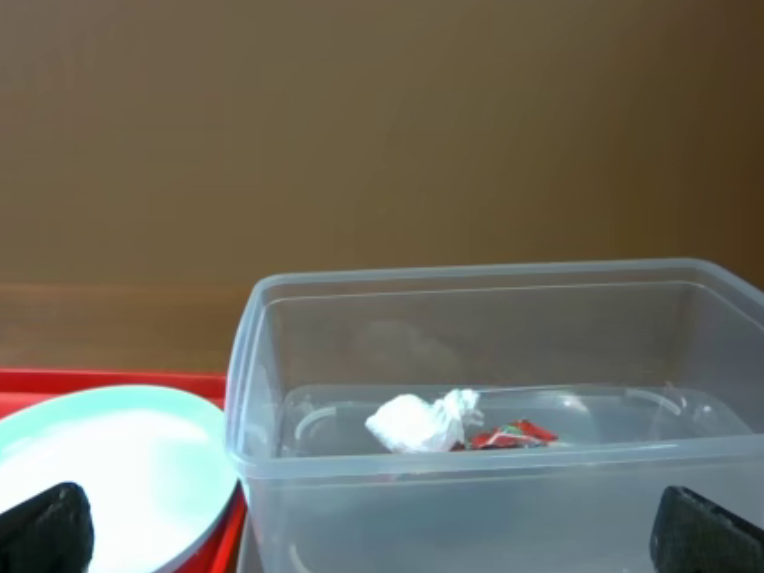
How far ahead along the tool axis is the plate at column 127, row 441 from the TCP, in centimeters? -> Approx. 23.9 cm.
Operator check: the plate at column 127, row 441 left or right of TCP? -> Easy: left.
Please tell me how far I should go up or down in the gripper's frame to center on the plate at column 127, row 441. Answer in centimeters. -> It's 17.6 cm down in the gripper's frame.
